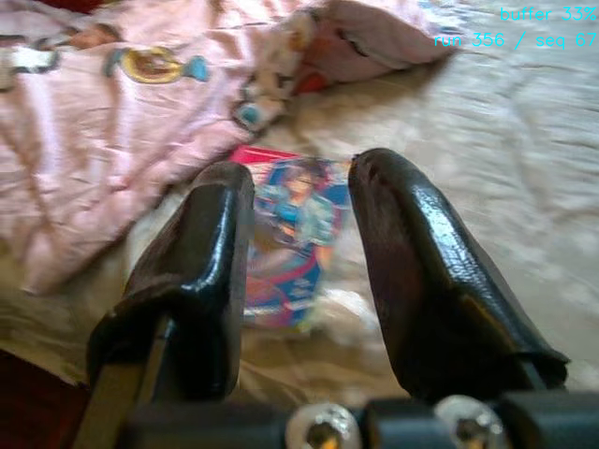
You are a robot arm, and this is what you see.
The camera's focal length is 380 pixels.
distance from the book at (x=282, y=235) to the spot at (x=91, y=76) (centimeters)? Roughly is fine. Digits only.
34
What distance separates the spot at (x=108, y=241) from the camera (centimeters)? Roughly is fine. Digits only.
35
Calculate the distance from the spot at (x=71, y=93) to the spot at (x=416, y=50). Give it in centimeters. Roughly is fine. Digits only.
46
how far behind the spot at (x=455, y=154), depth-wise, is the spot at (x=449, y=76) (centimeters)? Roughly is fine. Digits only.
12
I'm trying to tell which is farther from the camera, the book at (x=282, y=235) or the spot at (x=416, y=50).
spot at (x=416, y=50)
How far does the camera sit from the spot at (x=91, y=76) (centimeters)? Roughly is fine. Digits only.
48
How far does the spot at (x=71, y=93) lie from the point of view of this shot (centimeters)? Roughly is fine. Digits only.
45
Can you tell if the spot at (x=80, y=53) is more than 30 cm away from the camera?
yep
